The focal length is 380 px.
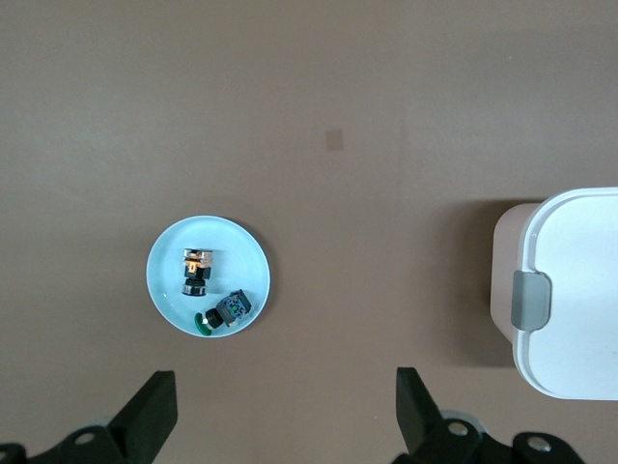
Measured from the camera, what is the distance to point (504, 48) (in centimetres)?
50.9

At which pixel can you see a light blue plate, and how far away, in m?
(167,260), 0.568 m

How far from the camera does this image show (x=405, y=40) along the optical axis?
513mm

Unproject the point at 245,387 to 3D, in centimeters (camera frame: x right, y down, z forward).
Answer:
(-10.6, 24.1, 59.6)

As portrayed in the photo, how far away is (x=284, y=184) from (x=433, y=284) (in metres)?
0.267

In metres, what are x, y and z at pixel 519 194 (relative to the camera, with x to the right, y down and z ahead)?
(0.298, -0.059, 0.535)

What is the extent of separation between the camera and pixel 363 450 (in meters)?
0.602

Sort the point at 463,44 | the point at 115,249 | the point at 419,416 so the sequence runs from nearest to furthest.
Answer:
1. the point at 419,416
2. the point at 463,44
3. the point at 115,249

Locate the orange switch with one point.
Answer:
(196, 272)

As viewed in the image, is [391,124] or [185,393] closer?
[391,124]

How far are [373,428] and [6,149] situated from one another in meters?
0.711

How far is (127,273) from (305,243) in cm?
28.1

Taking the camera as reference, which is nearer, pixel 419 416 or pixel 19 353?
pixel 419 416

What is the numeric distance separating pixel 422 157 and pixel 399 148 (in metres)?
0.035

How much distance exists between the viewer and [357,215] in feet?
1.804

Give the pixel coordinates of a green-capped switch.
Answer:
(225,312)

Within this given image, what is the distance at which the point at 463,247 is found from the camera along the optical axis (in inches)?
21.63

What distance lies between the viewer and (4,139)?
1.826 ft

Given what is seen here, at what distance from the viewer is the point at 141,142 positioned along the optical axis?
1.800ft

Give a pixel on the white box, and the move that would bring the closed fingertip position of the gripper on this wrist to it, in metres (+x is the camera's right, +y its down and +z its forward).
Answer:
(579,290), offset (0.297, -0.004, 0.233)

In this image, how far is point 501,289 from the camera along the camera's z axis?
0.491m
